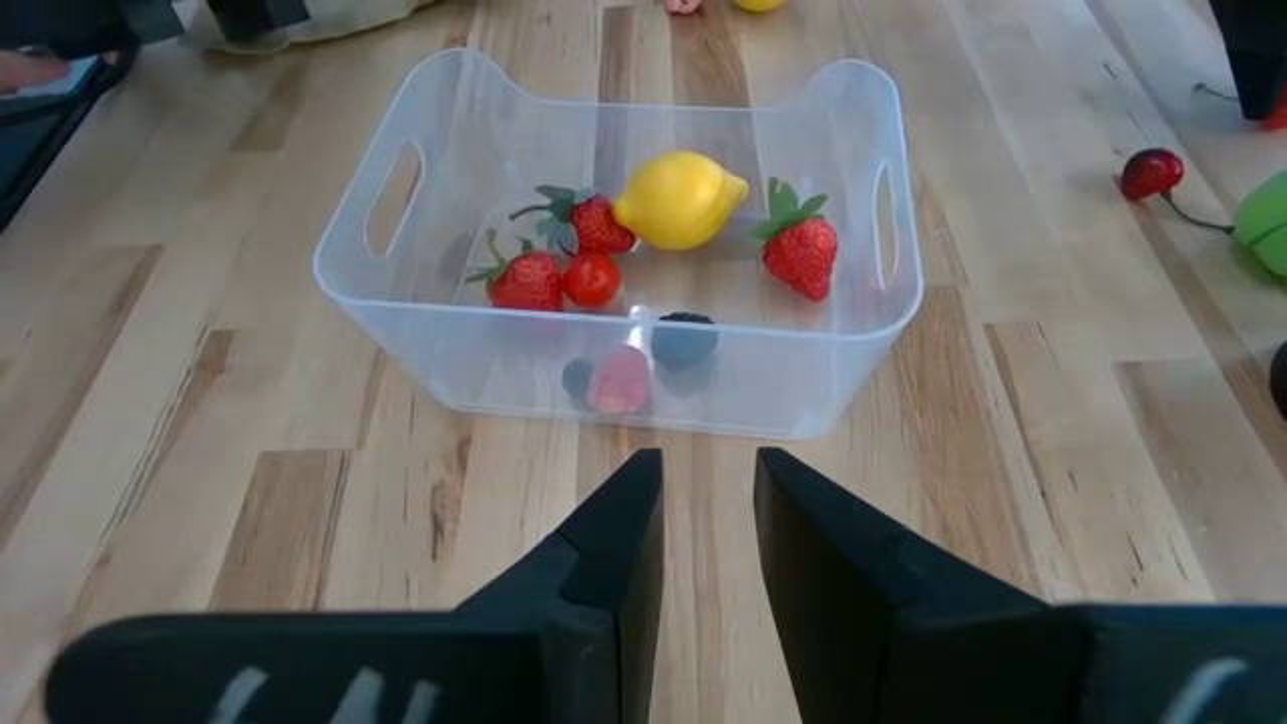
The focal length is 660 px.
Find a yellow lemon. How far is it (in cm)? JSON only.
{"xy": [680, 198], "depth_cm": 27.6}
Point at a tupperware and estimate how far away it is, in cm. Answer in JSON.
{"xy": [497, 141], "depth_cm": 33.9}
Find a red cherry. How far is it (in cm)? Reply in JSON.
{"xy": [1155, 167], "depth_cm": 31.4}
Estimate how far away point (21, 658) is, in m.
0.23
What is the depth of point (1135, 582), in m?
0.23
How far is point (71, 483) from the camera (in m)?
0.26
